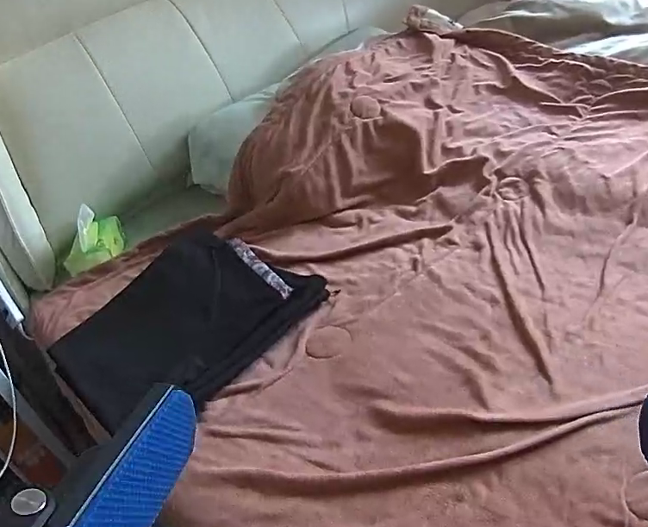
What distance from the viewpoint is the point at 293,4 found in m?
1.338

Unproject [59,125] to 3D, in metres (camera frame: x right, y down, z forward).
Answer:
(-0.537, -0.261, 0.959)

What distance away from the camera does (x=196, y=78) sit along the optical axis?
3.818ft

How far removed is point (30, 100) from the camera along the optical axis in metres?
0.914

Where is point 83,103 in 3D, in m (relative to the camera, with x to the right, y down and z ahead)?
(-0.501, -0.311, 0.988)

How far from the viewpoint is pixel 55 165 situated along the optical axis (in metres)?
0.966

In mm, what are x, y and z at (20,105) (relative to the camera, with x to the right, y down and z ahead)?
(-606, -291, 902)

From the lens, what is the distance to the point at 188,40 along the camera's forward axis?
1142mm

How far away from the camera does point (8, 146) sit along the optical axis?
900 millimetres

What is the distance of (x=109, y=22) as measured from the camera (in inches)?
40.03

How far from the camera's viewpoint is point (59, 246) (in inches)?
40.06

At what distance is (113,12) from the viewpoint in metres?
1.022
